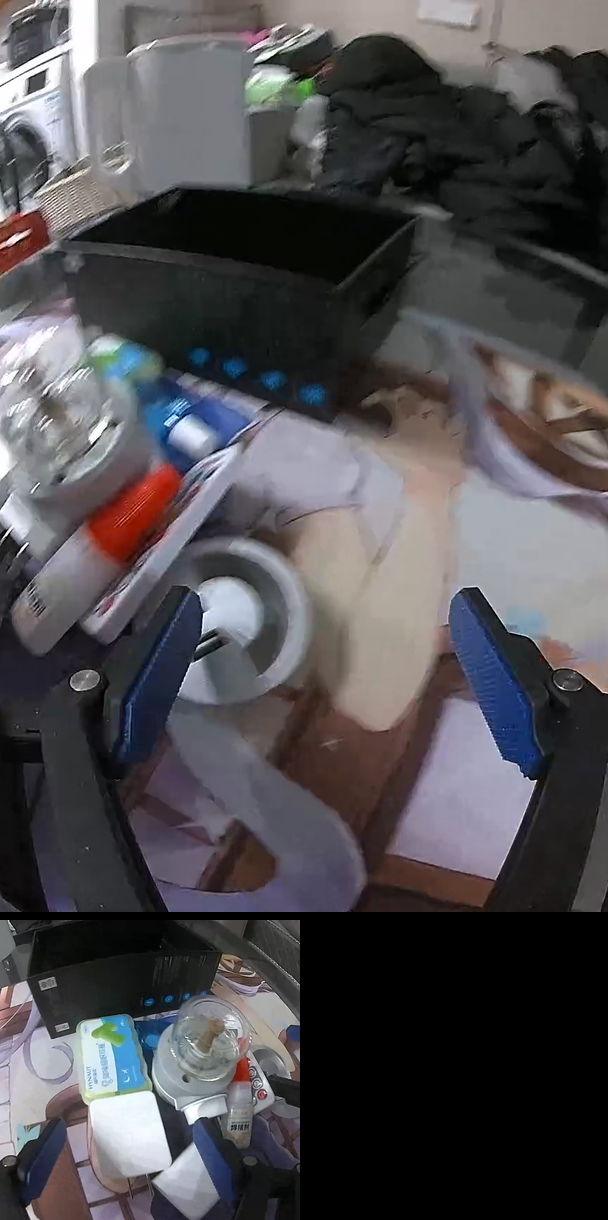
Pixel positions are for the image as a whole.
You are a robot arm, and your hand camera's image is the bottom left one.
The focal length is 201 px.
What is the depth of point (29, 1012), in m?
0.202
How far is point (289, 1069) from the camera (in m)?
0.171
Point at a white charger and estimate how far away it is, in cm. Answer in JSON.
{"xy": [128, 1137], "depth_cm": 11.7}
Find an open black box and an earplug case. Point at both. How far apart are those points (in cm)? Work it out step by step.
Open black box: pixel (122, 976), depth ≈ 14.7 cm
Earplug case: pixel (113, 1057), depth ≈ 15.2 cm
Difference across the image ≈ 6.5 cm
Depth difference = 15.2 - 14.7 = 0.5 cm
Distance = sqrt(difference across the image^2 + depth difference^2) = sqrt(6.5^2 + 0.5^2) = 6.5 cm
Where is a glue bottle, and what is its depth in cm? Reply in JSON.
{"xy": [241, 1110], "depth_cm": 12.6}
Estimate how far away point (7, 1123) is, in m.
0.138
